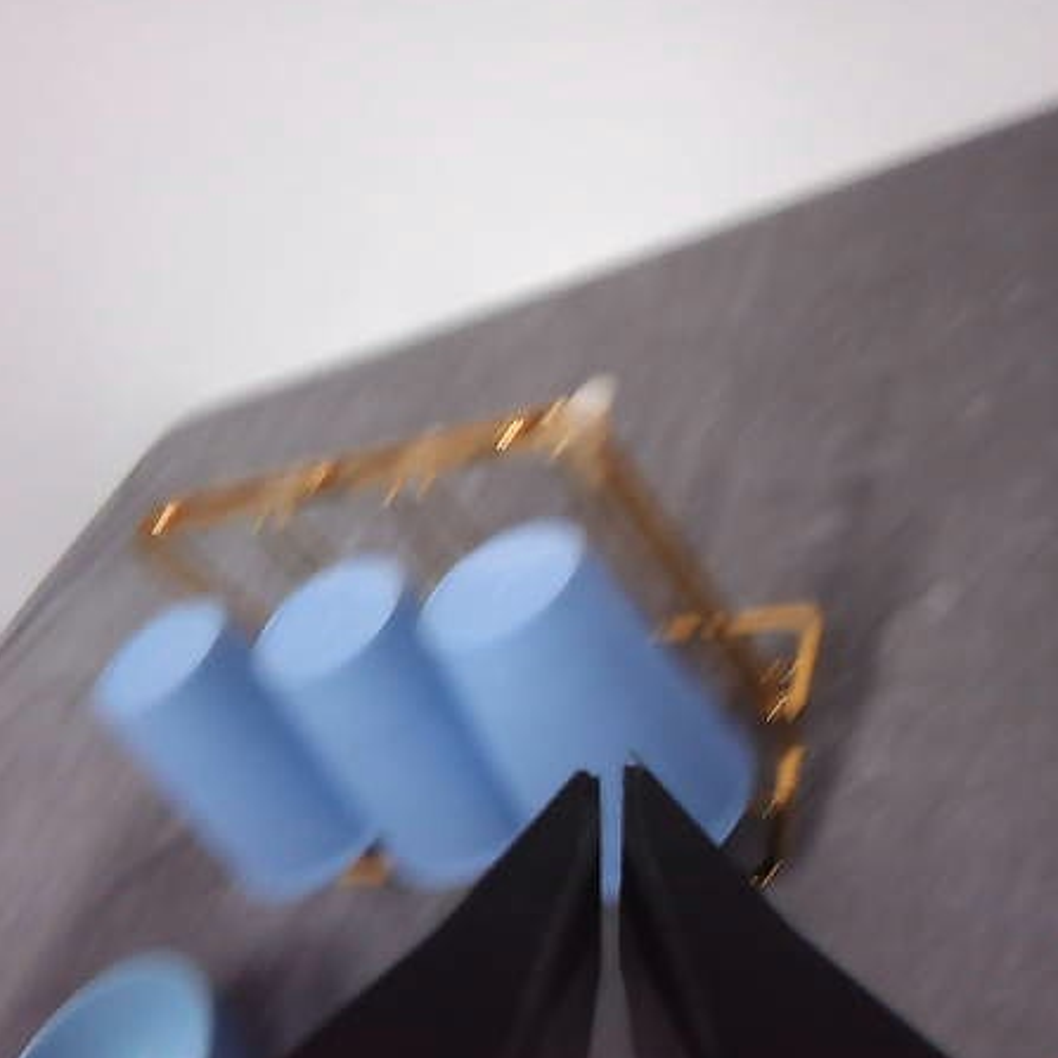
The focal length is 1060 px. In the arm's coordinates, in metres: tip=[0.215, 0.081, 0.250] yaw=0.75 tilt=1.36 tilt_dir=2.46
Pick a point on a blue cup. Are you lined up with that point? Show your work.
Blue cup: at (342, 661)
Going straight down, the gripper lands: below the picture
Error right in the picture ≈ -0.143 m
Error up in the picture ≈ 0.176 m
Picture right, in the arm's axes = (cos(yaw), sin(yaw)) = (cos(0.75), sin(0.75)) = (0.732, 0.682)
Picture up, in the arm's axes = (-sin(yaw), cos(yaw)) = (-0.682, 0.732)
Move = error right · picture right + error up · picture up = -0.143 · (0.732, 0.682) + 0.176 · (-0.682, 0.732) = (-0.225, 0.031) m
New position = tip + move = (0.215, 0.081) + (-0.225, 0.031) = (-0.010, 0.112) m
Distance to move = √((-0.225)² + 0.031²) = 0.227 m
Lined up (within 0.02 m)? 0.227 ≥ 0.02, so no
